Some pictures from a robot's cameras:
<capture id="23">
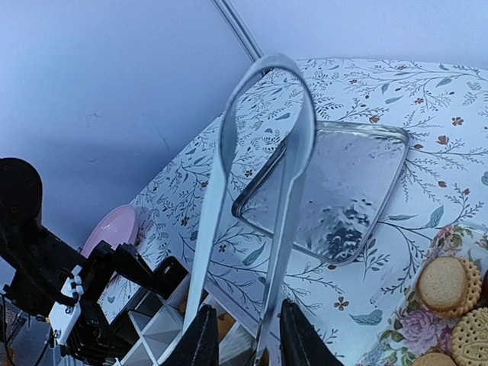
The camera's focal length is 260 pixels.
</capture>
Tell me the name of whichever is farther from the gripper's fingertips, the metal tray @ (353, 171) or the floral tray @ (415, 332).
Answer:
metal tray
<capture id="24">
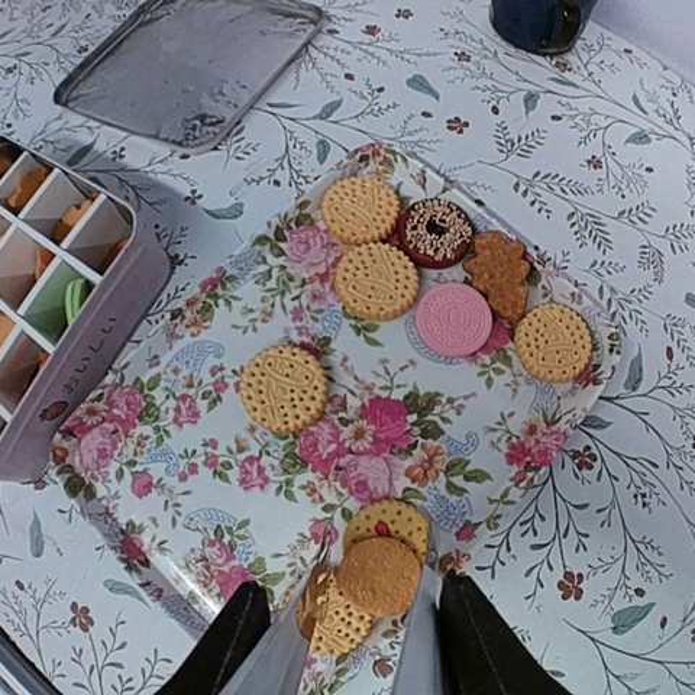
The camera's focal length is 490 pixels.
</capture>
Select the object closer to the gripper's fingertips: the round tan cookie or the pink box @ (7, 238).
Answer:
round tan cookie
